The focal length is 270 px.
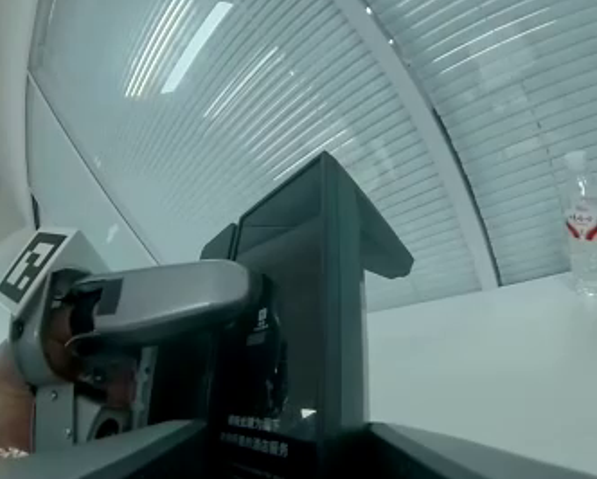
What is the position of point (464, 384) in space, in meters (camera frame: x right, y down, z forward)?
(0.263, 0.214, 0.343)

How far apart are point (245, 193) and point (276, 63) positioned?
31.9 centimetres

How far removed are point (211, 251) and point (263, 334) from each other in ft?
0.25

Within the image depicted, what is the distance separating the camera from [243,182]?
2.313ft

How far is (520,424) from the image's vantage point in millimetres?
238

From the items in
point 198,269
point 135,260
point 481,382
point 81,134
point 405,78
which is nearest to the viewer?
point 198,269

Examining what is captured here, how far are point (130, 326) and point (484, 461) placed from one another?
14.4cm

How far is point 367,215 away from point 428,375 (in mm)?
400

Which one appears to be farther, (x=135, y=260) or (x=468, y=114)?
(x=135, y=260)

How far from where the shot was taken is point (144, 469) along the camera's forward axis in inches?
2.23

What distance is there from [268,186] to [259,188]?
0.094 ft

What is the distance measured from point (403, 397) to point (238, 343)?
15.86 inches

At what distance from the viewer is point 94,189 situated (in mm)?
1082

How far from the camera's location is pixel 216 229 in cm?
83.7

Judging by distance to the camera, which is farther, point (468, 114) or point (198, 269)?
point (468, 114)

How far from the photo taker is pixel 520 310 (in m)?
0.39

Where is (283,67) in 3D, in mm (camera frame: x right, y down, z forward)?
(-30, -349, 526)

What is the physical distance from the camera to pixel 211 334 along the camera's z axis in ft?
0.42

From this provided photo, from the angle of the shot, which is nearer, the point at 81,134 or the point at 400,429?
the point at 400,429

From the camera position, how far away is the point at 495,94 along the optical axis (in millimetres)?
381

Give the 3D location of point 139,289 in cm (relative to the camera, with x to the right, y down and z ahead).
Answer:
(-7.5, 2.1, 11.5)

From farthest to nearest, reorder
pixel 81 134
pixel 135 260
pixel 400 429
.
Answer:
1. pixel 135 260
2. pixel 81 134
3. pixel 400 429

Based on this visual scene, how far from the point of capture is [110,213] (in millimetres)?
1103
